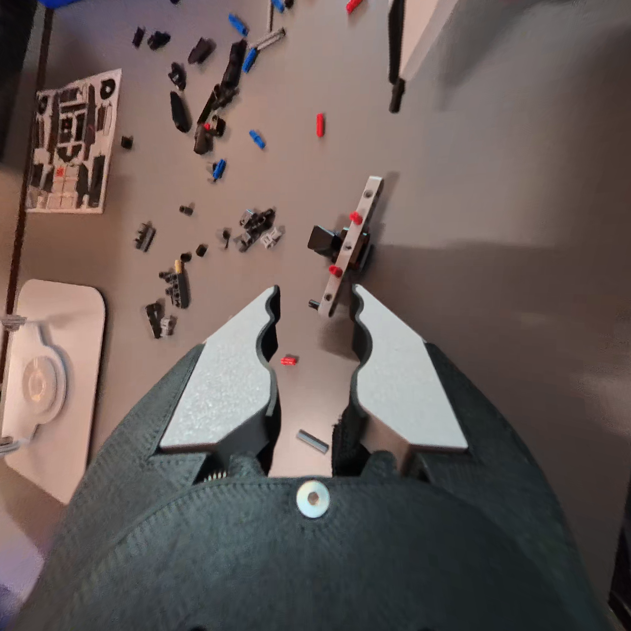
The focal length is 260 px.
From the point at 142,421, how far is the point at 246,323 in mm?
47

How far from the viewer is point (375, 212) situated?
0.565 ft

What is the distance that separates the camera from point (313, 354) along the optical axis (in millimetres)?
184

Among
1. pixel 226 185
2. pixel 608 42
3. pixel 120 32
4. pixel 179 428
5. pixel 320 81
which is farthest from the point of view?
pixel 120 32

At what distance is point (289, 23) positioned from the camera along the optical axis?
0.202m

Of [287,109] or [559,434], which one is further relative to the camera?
[287,109]

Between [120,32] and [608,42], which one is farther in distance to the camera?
[120,32]

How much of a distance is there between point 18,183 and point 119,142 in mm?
200

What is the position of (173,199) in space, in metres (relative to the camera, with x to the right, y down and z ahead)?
(-0.130, -0.105, 0.241)

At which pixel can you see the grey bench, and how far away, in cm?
(478, 204), 15.0 cm

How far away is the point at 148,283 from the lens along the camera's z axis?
0.249 meters

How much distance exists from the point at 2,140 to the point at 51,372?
0.341 meters

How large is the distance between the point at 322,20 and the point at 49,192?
35.5cm

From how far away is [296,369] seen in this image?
18.9 cm

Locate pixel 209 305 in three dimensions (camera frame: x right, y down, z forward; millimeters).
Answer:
(-89, -8, 221)

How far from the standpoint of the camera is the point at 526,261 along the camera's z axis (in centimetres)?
14.1

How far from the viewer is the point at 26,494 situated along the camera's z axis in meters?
0.309

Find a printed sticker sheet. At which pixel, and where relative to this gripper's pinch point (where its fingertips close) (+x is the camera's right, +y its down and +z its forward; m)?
[73, 141], offset (-0.278, -0.184, 0.152)

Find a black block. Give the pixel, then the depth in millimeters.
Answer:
(323, 241), 159 millimeters

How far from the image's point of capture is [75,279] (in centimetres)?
29.2
